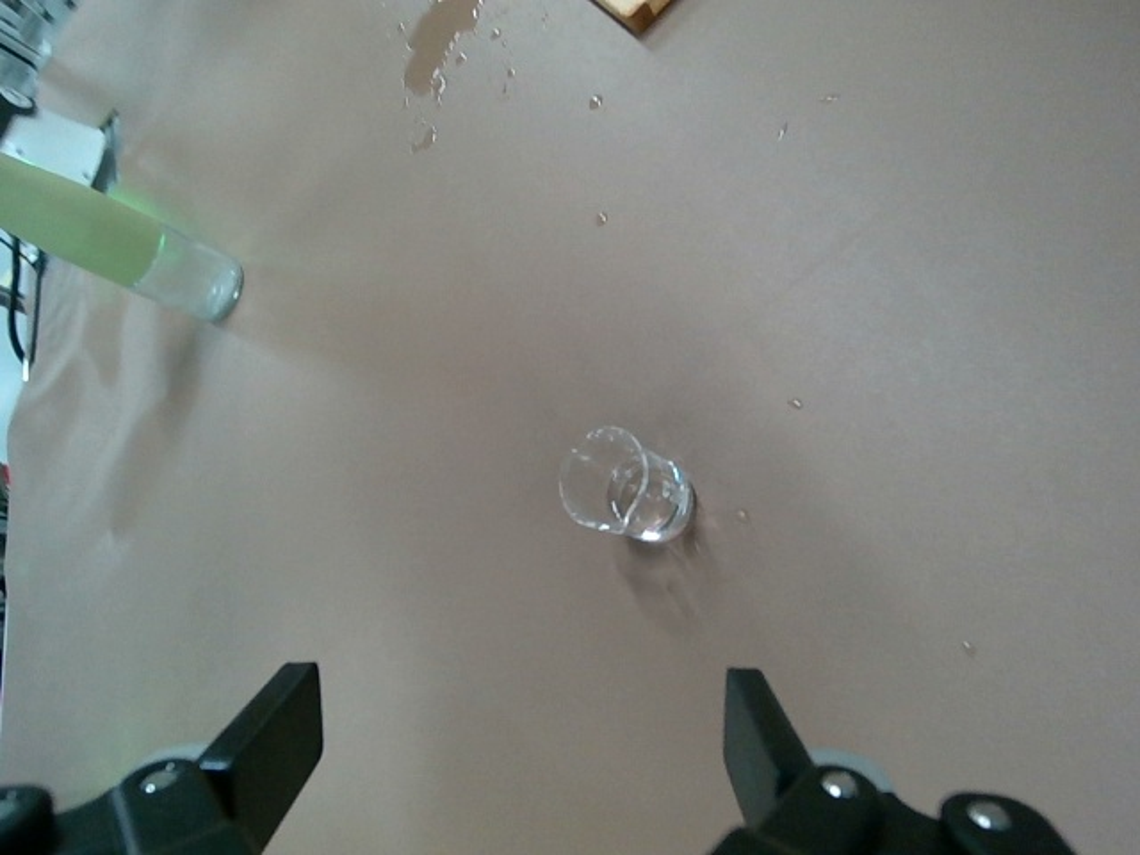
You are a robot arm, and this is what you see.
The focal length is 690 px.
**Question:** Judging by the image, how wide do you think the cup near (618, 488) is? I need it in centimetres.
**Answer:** Around 5.1 cm

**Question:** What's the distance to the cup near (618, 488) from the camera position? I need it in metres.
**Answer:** Around 0.379 m

